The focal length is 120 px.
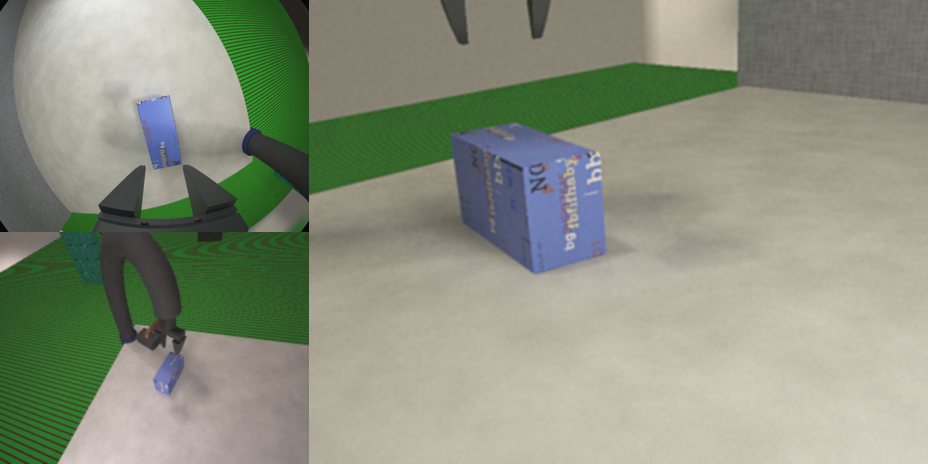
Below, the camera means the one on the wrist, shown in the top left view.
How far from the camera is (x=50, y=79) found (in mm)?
263

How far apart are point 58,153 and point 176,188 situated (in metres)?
0.421

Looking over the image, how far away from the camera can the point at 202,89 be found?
0.872 ft

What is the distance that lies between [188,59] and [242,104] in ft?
0.668

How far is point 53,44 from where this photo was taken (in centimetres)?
24.5

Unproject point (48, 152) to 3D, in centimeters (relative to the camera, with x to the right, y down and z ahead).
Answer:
(-40.7, 14.1, 29.9)

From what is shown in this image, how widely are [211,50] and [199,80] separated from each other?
9.9 centimetres

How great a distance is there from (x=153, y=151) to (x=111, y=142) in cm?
13.5

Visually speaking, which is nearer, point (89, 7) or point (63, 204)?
point (89, 7)

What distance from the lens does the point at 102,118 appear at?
0.911ft

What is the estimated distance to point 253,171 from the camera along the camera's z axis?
1.089 metres

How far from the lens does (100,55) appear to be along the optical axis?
0.838ft

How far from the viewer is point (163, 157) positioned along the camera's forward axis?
0.210 metres

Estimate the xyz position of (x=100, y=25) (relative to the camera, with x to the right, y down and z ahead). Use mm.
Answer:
(-156, -265, 242)

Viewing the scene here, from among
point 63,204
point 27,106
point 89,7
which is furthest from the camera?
point 63,204

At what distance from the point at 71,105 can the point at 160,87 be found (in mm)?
256

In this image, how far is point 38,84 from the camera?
0.867ft

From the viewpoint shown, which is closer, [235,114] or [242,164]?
[235,114]

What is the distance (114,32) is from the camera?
24.6 centimetres

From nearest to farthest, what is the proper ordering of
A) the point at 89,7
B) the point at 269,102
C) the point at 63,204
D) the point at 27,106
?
the point at 89,7, the point at 27,106, the point at 63,204, the point at 269,102

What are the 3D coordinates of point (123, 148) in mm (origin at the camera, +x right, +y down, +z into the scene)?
(-83, 86, 288)

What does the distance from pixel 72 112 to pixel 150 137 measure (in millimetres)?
247
